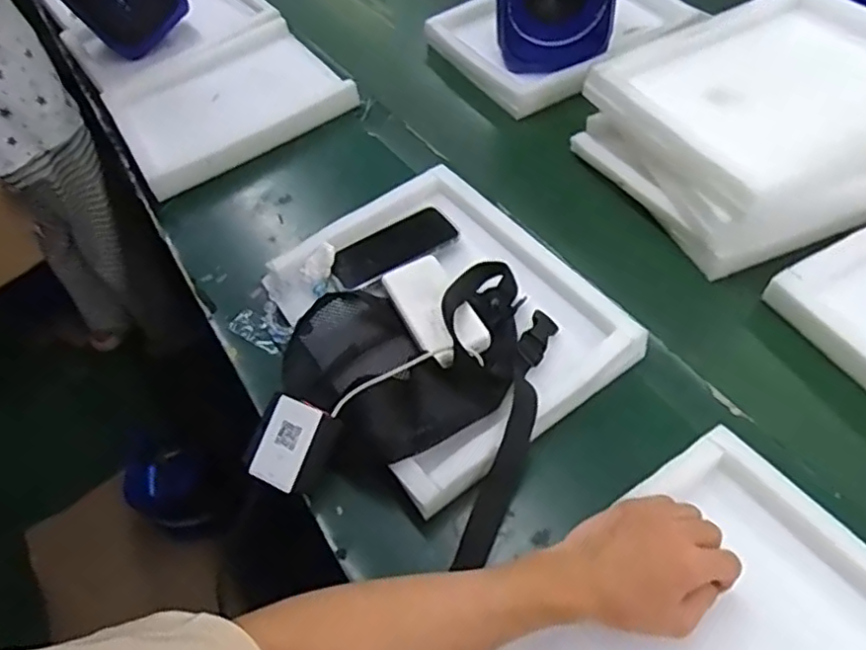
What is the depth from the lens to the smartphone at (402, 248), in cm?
77.9
